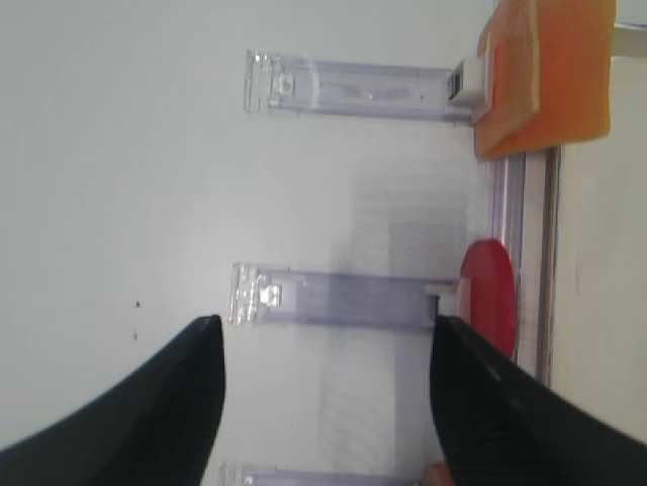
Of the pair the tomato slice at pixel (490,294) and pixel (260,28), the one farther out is pixel (260,28).
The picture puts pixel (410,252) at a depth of 332 mm.
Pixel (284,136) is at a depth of 338 mm.
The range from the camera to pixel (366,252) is 333 mm.
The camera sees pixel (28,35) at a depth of 343 mm.
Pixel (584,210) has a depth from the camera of 334 mm.
